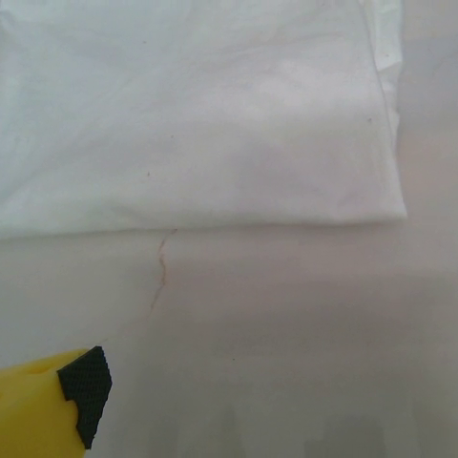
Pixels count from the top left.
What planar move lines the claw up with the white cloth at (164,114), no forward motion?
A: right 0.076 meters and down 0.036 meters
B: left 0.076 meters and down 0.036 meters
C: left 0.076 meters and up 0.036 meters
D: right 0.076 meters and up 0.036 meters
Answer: C
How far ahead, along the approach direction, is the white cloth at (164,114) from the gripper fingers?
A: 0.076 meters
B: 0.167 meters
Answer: B
